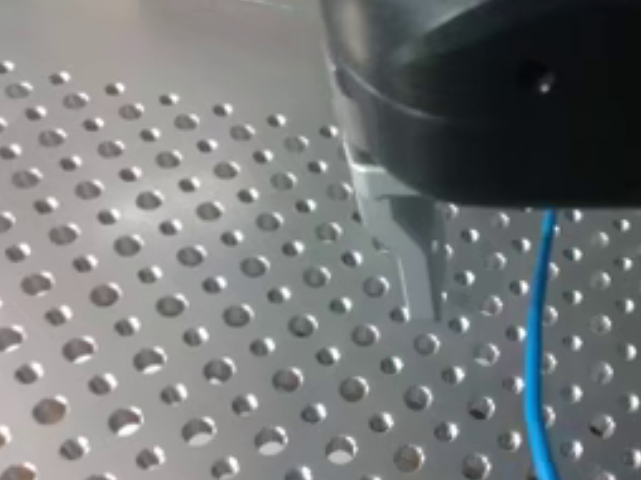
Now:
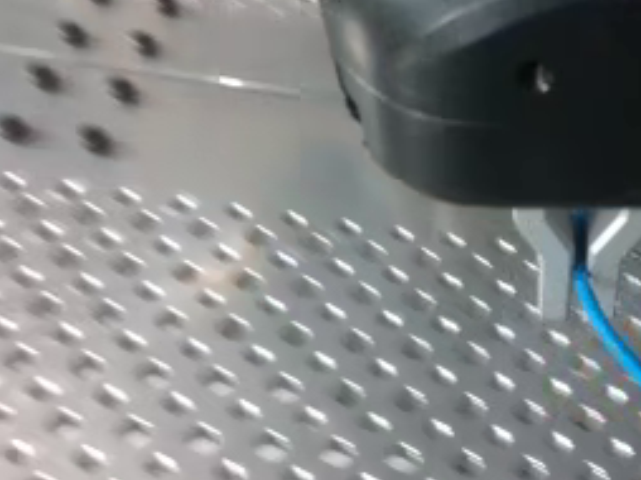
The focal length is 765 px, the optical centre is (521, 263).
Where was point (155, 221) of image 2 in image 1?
out of view
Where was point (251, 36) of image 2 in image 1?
out of view
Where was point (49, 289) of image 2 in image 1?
out of view
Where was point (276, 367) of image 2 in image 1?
out of view
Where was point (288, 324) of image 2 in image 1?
out of view
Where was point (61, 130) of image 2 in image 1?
out of view
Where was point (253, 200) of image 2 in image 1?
out of view
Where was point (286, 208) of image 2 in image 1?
out of view
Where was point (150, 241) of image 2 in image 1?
out of view
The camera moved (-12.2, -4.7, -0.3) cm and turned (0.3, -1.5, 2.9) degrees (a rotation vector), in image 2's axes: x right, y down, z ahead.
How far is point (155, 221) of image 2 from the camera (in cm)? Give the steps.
In image 1: out of view, so can't triangulate
Depth by eye ≈ 28.0 cm
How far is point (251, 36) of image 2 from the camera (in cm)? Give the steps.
In image 1: out of view, so can't triangulate
Depth by eye ≈ 35.0 cm
